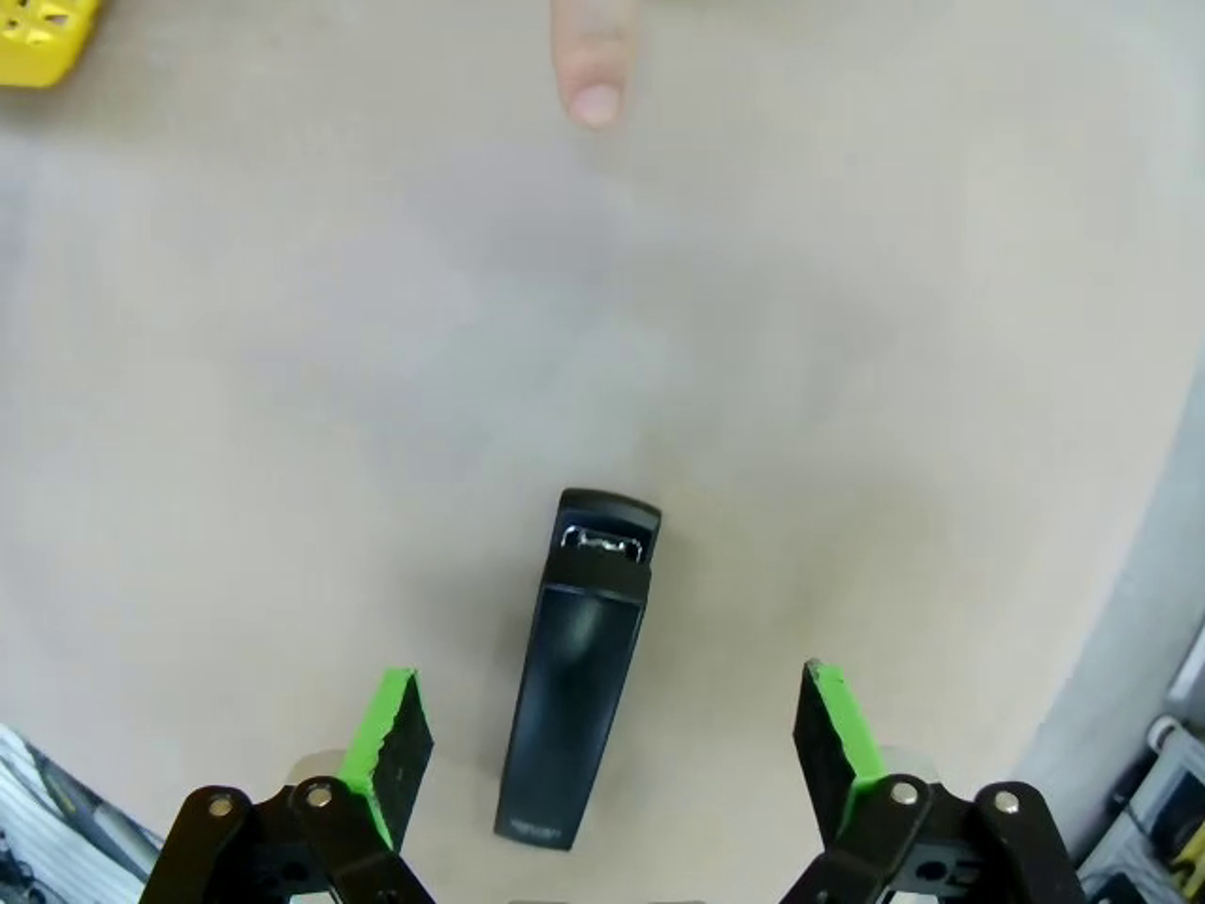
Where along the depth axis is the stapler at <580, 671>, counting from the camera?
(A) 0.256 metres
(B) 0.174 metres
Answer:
B
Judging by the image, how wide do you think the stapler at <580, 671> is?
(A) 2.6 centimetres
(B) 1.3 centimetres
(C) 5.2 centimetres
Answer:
A
